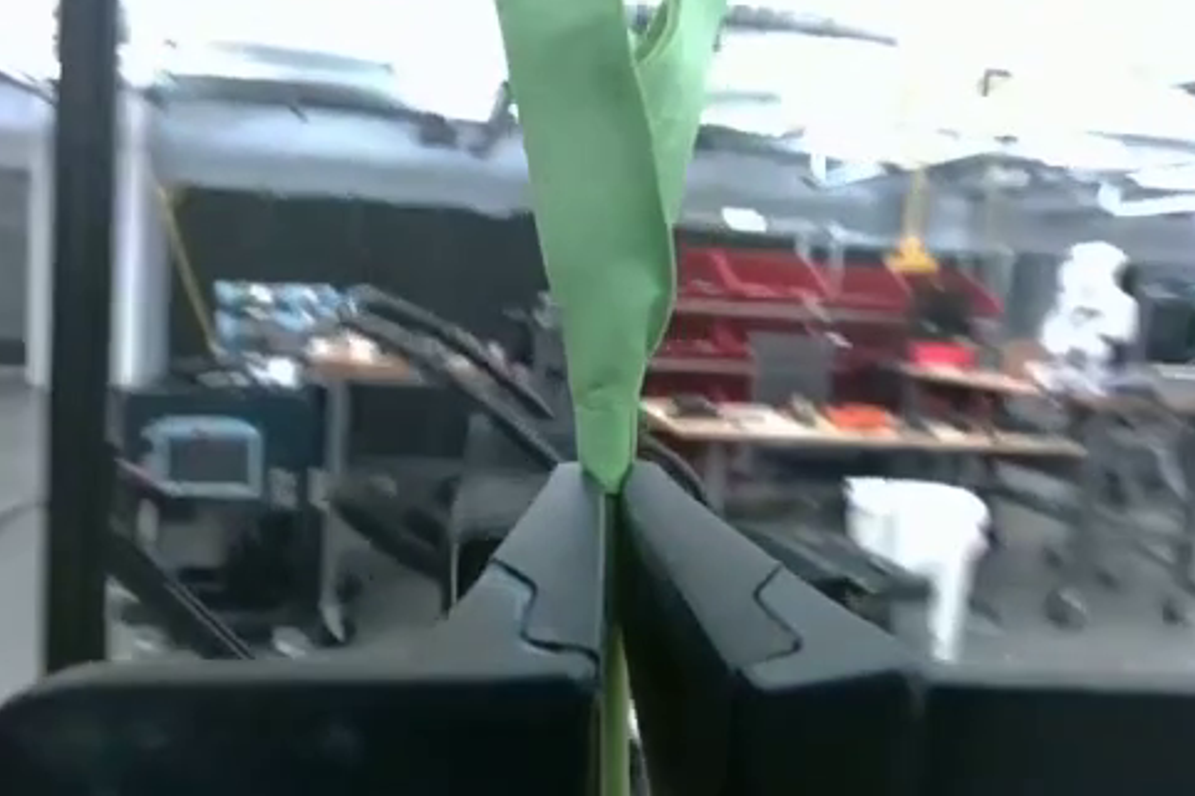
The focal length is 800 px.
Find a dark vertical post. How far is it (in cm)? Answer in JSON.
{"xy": [88, 278], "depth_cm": 52.9}
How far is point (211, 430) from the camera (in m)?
2.45
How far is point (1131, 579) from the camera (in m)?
3.83
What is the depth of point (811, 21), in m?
4.48
